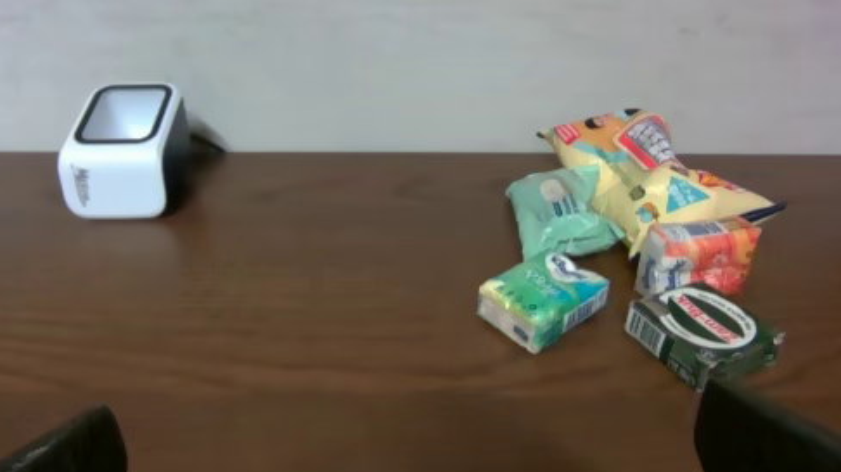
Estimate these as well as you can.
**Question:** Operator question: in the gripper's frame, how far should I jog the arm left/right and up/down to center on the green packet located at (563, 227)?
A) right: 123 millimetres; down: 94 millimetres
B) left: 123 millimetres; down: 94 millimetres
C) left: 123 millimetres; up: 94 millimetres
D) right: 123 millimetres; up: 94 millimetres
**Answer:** A

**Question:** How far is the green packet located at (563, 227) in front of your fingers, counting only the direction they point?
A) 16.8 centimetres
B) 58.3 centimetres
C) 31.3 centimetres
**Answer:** C

